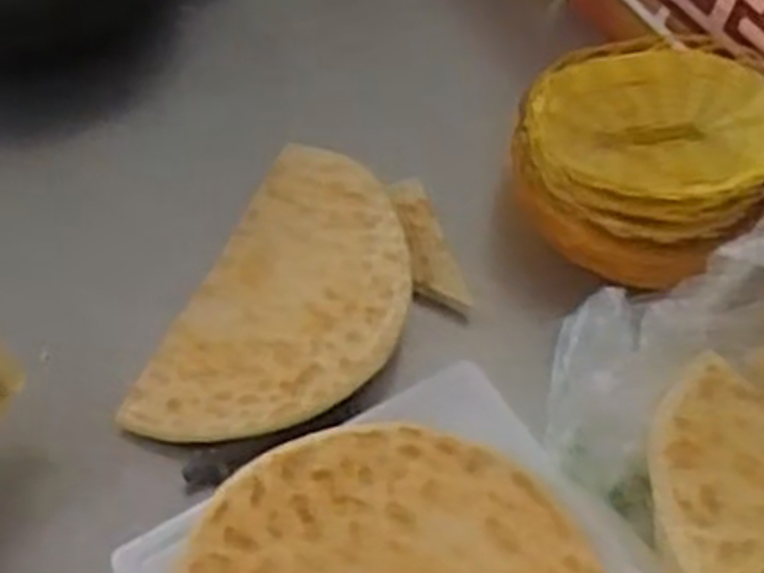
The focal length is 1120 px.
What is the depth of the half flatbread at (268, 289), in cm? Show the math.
Endpoints: (353, 159), (170, 444)
True span ≈ 24.6 cm
Span in pixels = √((353 - 170)² + (444 - 159)²) = 339 px
Distance from the camera = focal length × true span / span in pixels = 1120 × 24.6 / 339 = 81.3 cm
